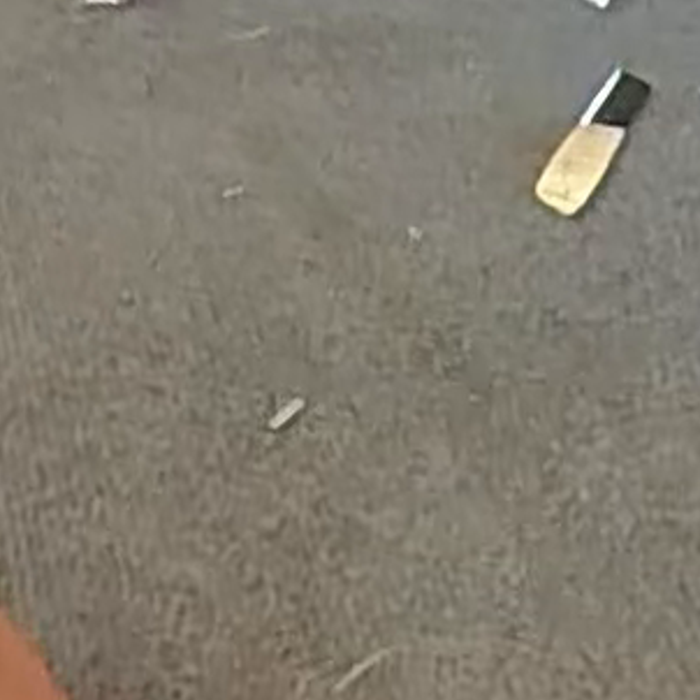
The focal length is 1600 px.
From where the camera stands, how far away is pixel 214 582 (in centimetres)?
44.7

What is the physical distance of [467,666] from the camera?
421 mm

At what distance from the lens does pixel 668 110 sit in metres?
0.614

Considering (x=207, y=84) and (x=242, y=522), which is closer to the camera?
(x=242, y=522)

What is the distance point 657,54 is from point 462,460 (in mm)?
252

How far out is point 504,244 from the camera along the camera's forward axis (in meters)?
0.556

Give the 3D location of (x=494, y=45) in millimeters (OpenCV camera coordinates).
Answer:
(60, -127, 658)

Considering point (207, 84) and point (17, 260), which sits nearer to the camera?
point (17, 260)

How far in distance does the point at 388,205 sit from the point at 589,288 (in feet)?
0.276

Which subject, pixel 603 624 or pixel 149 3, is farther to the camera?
pixel 149 3

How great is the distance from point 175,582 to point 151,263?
14.8 cm

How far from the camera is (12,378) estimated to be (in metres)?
0.515

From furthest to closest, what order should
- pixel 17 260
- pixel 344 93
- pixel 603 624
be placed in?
pixel 344 93 → pixel 17 260 → pixel 603 624

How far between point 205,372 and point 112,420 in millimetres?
35

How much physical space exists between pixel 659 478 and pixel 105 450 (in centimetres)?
16.5

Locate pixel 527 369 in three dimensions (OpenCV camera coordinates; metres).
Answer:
(0.057, 0.006, 0.510)

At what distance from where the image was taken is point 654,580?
44.3cm

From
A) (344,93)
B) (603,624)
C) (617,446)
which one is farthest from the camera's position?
(344,93)

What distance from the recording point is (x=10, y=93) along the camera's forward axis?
64.7cm

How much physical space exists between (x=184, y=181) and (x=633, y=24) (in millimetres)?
216

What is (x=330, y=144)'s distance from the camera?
0.612 meters

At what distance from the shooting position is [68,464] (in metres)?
0.482

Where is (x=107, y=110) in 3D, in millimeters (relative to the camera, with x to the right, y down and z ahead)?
(-97, -96, 634)
